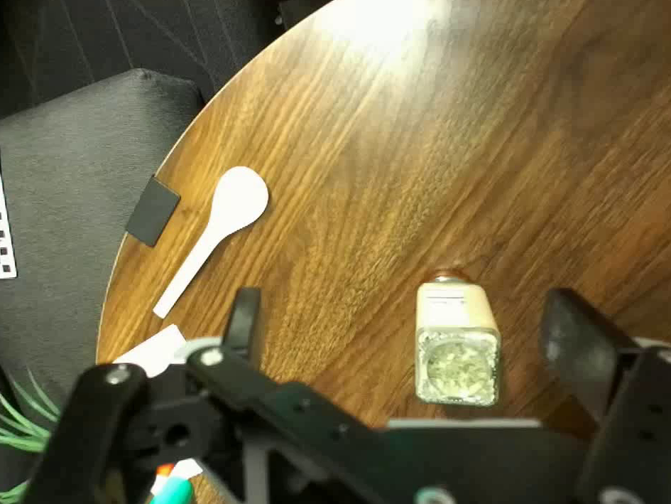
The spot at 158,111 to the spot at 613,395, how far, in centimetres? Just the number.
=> 111.9
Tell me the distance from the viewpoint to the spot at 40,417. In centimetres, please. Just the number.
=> 129.1
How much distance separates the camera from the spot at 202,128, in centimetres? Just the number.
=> 36.8
